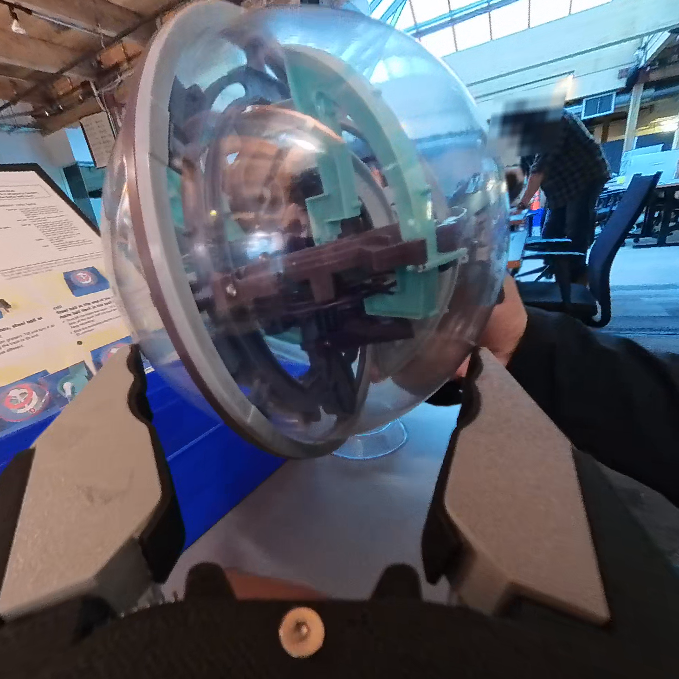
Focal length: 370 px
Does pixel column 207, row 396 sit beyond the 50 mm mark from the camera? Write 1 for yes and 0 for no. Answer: 1
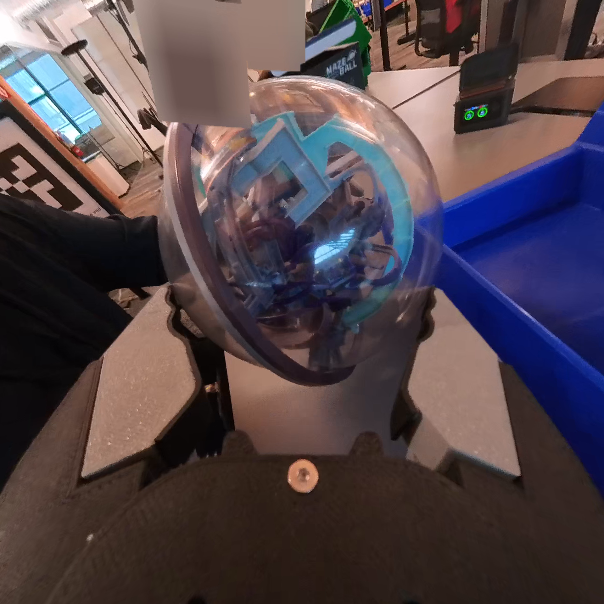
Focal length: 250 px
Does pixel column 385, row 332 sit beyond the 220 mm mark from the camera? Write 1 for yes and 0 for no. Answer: 0
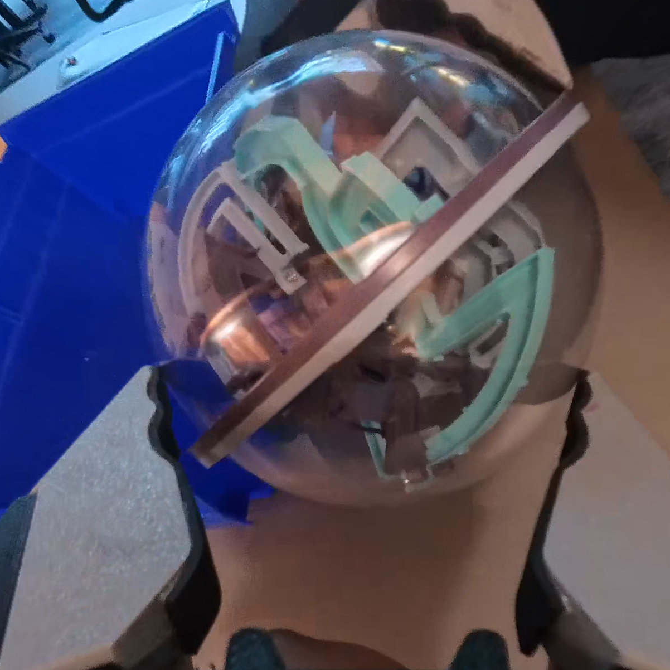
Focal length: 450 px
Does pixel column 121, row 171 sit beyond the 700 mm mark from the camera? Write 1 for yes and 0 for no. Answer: 0
